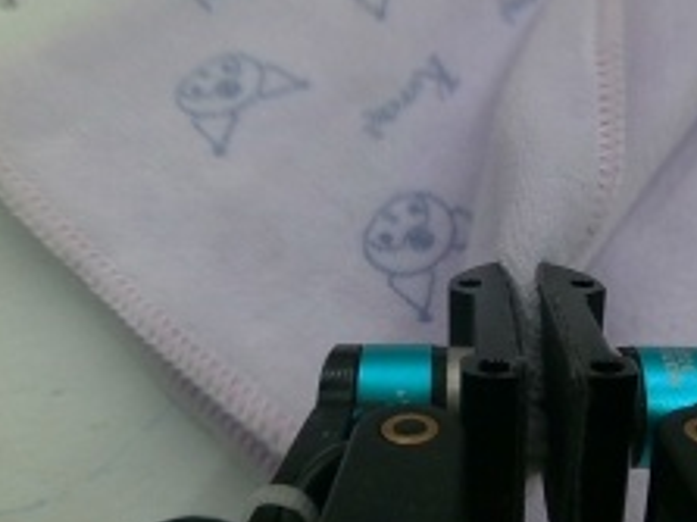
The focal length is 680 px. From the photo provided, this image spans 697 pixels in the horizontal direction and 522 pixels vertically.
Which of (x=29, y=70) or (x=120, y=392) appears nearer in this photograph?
(x=120, y=392)

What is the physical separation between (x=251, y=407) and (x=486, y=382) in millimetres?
50

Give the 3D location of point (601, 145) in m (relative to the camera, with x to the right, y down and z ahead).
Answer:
(0.053, -0.024, 0.136)

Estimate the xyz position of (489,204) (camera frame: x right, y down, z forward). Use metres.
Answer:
(0.030, -0.012, 0.141)

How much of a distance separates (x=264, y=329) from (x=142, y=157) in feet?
0.184

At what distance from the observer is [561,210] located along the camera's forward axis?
0.127 m

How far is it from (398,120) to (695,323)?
84 mm

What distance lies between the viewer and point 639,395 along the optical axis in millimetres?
76

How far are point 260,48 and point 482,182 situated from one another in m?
0.070

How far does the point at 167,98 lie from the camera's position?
174mm

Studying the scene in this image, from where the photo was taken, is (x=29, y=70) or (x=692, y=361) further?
(x=29, y=70)

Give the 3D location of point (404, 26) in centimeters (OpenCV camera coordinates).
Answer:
(1.5, -6.1, 18.0)

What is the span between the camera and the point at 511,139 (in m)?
0.138

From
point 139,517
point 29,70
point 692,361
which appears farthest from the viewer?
point 29,70

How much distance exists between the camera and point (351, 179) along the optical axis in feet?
0.527

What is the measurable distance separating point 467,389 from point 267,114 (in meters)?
0.110

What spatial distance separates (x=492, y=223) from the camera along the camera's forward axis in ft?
0.436

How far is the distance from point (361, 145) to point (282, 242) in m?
0.031

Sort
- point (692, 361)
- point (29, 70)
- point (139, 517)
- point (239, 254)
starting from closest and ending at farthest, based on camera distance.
point (692, 361)
point (139, 517)
point (239, 254)
point (29, 70)

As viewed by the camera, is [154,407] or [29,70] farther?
[29,70]

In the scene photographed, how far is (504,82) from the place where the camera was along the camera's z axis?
6.67 inches

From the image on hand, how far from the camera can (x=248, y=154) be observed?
165 mm

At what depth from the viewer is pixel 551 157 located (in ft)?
0.435
